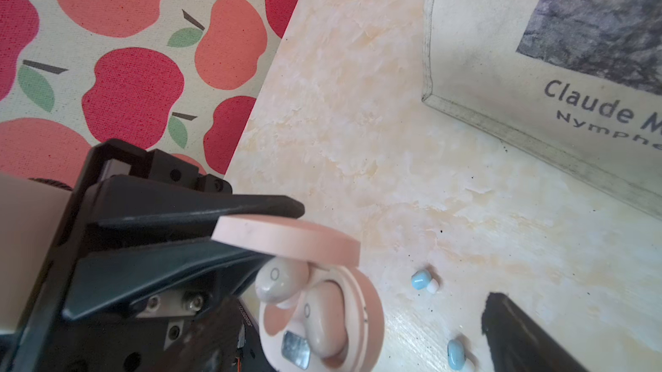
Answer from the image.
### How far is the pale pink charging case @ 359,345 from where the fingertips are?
9mm.

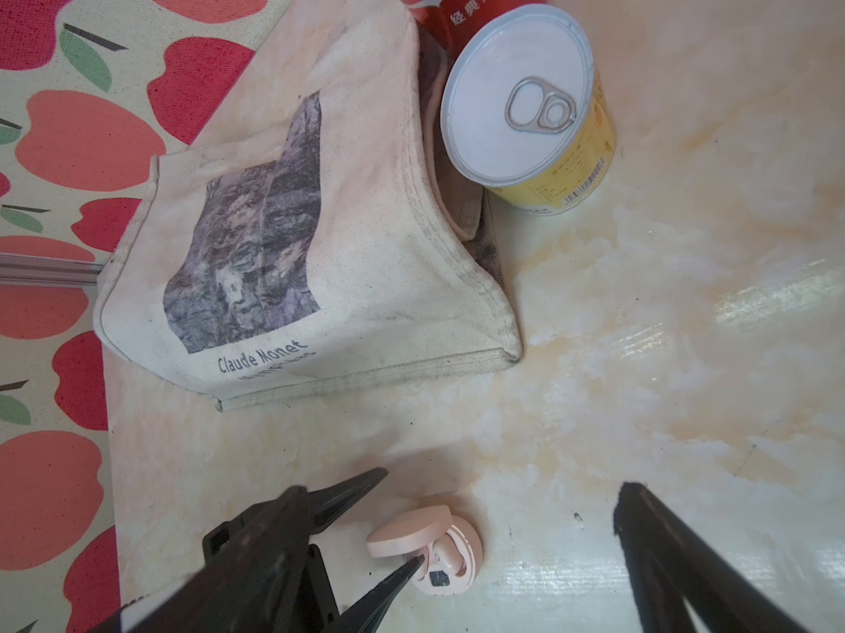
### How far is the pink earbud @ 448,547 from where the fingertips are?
149mm.

